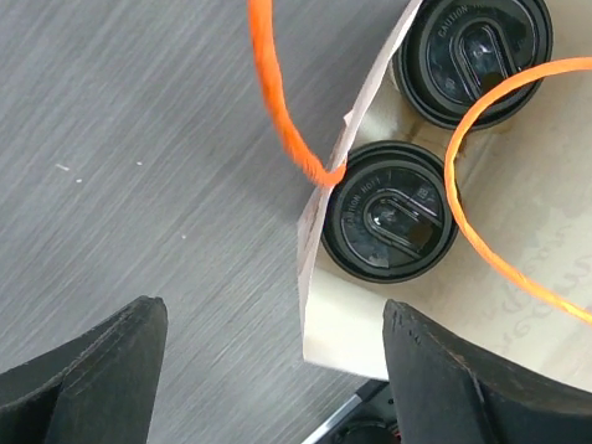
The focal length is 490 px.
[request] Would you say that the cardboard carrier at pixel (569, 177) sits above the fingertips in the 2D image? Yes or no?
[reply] yes
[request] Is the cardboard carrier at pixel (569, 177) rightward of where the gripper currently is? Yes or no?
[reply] yes
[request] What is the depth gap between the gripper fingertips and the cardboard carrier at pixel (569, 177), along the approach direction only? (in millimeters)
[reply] 122
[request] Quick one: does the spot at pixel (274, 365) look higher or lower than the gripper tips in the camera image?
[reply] lower
